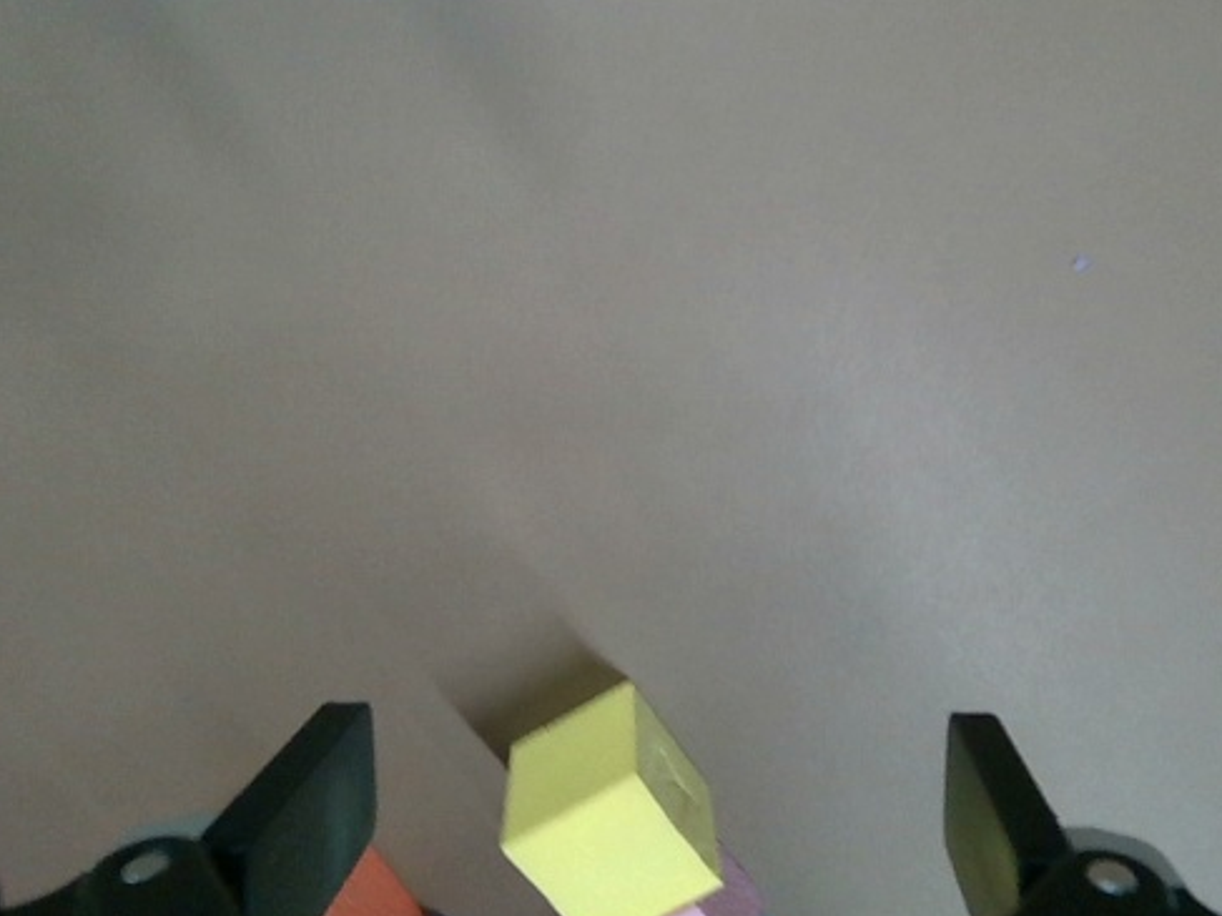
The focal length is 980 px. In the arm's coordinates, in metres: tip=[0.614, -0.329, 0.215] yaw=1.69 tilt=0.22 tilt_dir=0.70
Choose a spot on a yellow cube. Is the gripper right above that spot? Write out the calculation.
Yellow cube: pixel (605, 809)
Going straight down, the gripper lands at: (624, 406)
Error right in the image ~ -0.015 m
Error up in the image ~ -0.136 m
Image right, in the arm's axes = (cos(yaw), sin(yaw)) = (cos(1.69), sin(1.69)) = (-0.119, 0.993)
Image up, in the arm's axes = (-sin(yaw), cos(yaw)) = (-0.993, -0.119)
Move = error right * image right + error up * image up = -0.015 * (-0.119, 0.993) + (-0.136) * (-0.993, -0.119) = (0.137, 0.001) m
Goal = tip + move = (0.614, -0.329) + (0.137, 0.001) = (0.751, -0.328) m
Distance to move = sqrt(0.137**2 + 0.001**2) = 0.137 m
Lined up (within 0.02 m)? 0.137 >= 0.02, so no
